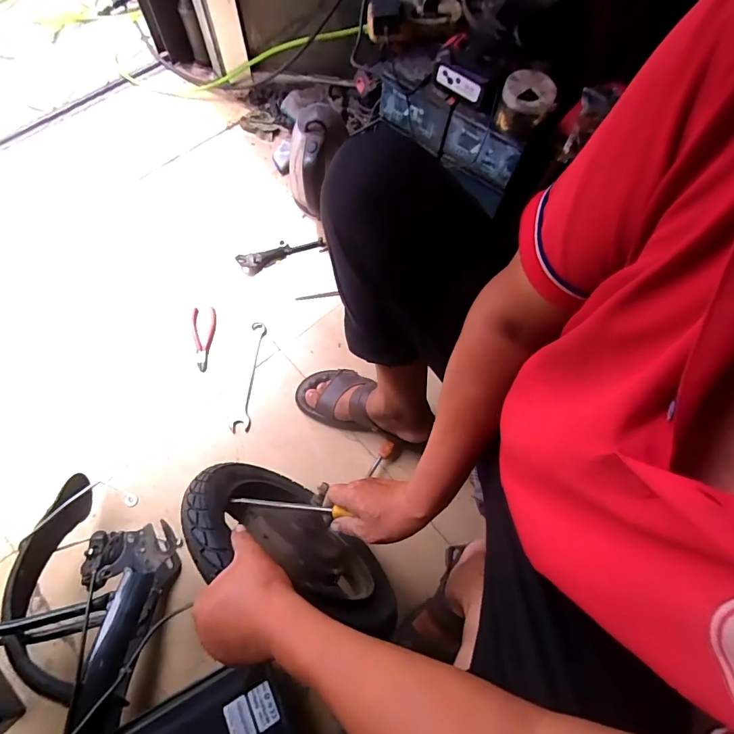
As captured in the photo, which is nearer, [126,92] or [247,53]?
[247,53]

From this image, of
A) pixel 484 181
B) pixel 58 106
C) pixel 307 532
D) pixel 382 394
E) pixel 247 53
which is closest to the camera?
pixel 307 532

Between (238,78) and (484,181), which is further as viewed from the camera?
(238,78)

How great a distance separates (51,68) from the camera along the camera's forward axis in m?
1.161

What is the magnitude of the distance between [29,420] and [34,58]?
1104 millimetres

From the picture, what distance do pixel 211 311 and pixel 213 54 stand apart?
72.1 centimetres

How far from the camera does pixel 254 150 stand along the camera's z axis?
1091 mm

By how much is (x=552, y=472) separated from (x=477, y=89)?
0.721 meters

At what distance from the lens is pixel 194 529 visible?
474mm

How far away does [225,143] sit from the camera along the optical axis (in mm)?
1101

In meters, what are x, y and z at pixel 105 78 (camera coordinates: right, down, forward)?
(-0.723, -0.800, 1.144)

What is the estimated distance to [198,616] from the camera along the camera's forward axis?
0.409 m

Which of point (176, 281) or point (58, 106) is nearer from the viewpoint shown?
point (176, 281)

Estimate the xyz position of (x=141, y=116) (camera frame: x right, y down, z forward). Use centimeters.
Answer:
(-61.3, -68.1, 112.3)

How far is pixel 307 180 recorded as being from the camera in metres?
0.866

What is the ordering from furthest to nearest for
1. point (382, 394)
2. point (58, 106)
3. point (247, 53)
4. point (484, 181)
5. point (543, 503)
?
point (58, 106), point (247, 53), point (484, 181), point (382, 394), point (543, 503)

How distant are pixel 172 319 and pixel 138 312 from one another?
0.226 feet

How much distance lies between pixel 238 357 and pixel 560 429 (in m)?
0.724

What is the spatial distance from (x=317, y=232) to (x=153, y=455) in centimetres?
61.4

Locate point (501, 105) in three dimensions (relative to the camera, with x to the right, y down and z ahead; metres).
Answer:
(0.235, -0.456, 0.720)

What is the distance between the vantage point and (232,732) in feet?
1.819

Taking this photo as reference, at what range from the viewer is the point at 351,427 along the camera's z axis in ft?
2.745

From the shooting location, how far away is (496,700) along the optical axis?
0.286 meters
